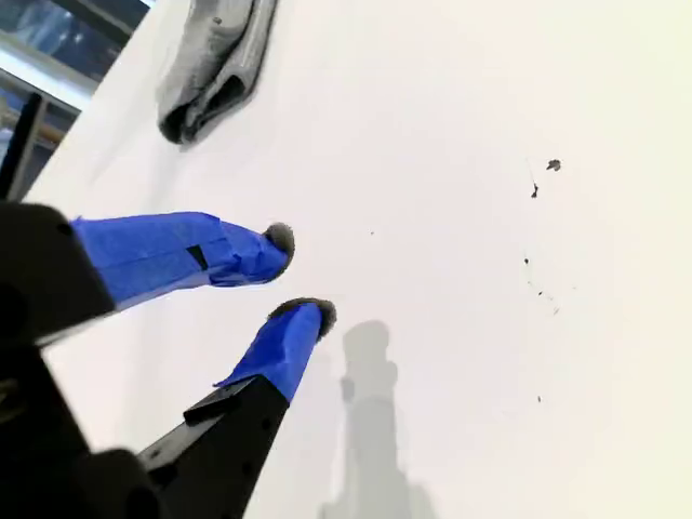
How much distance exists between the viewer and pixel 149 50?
0.55 meters

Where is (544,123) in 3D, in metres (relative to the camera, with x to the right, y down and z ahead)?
(0.060, -0.042, 0.152)

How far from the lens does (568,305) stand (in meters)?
0.13

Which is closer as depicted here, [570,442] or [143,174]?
[570,442]

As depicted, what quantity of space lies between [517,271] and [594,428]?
0.148ft

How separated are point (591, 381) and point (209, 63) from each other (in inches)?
12.79

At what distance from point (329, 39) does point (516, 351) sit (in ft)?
0.69

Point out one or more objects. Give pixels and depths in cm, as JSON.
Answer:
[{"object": "towel", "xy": [211, 65], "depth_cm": 34.8}]

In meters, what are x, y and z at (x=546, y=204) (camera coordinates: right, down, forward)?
(0.057, -0.016, 0.141)

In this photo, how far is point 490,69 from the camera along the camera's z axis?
0.18m

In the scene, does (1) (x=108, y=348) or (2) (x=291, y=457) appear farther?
(1) (x=108, y=348)

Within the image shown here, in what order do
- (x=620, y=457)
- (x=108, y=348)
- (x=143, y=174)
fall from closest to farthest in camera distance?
(x=620, y=457)
(x=108, y=348)
(x=143, y=174)

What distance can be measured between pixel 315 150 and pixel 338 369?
0.374 ft

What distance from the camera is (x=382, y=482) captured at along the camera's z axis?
0.15 meters

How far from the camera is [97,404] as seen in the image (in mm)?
303

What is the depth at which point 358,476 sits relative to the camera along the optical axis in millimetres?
152

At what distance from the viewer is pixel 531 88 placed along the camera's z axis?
16.1 cm

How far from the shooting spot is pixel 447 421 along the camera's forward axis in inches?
5.45
